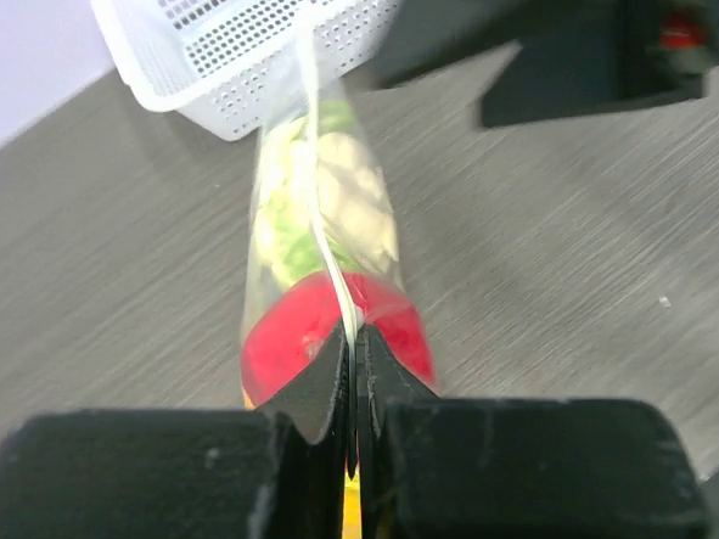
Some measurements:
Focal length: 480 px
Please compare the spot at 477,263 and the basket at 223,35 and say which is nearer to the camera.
spot at 477,263
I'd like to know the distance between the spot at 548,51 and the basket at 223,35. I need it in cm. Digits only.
48.2
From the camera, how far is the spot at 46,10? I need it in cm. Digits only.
53.1
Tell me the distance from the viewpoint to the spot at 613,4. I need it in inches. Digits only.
6.8
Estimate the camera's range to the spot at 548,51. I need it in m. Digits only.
0.191
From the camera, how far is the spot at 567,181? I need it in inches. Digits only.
15.4
